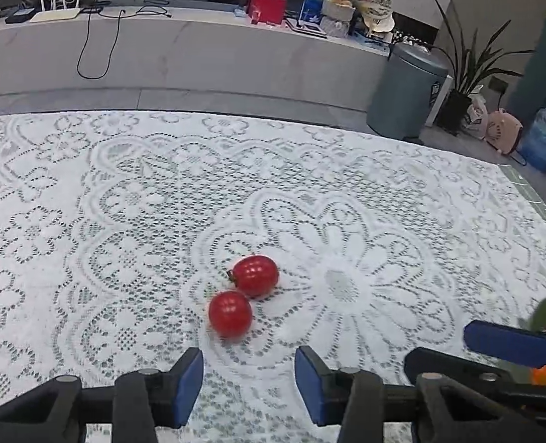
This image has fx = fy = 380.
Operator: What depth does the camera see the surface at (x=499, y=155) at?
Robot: Estimated at 190.8 cm.
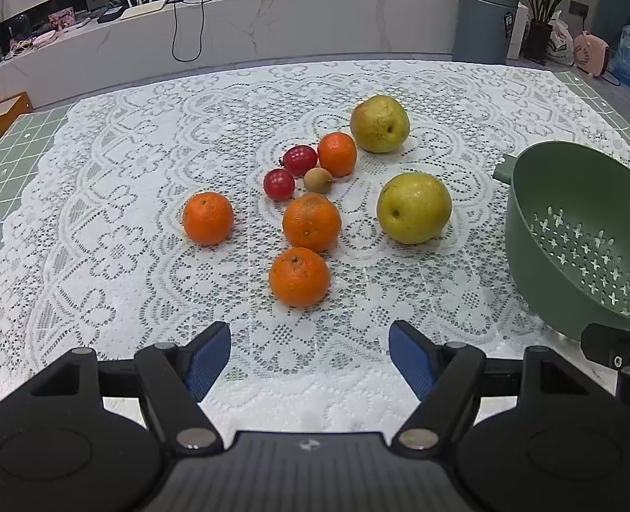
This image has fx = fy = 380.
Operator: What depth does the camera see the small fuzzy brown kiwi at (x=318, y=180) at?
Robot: Estimated at 35.6 cm.
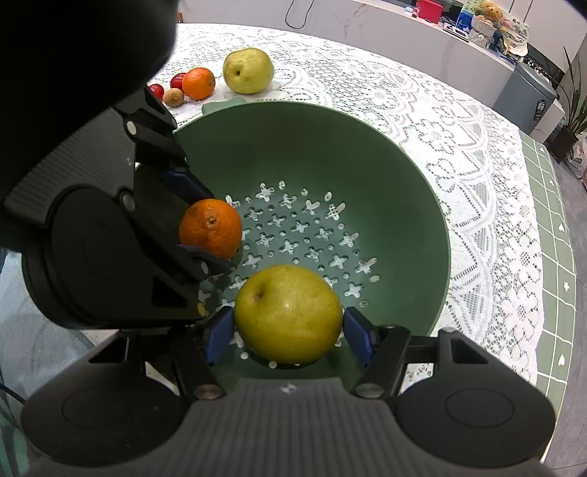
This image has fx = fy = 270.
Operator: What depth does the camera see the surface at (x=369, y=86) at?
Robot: Estimated at 34.3 cm.
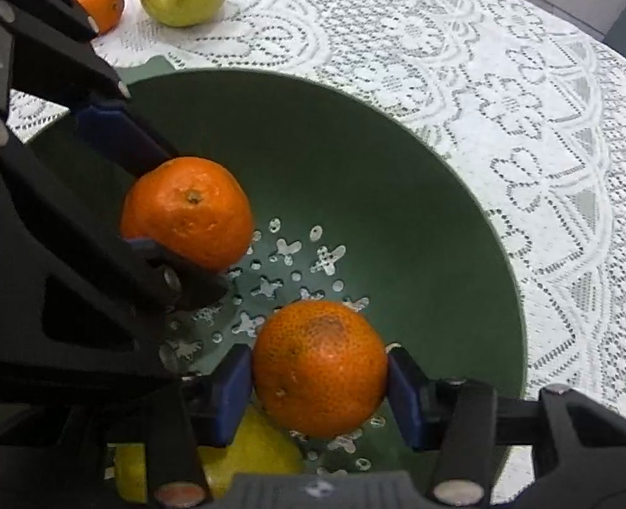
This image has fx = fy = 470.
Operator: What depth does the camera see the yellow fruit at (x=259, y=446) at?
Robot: Estimated at 13.7 cm.
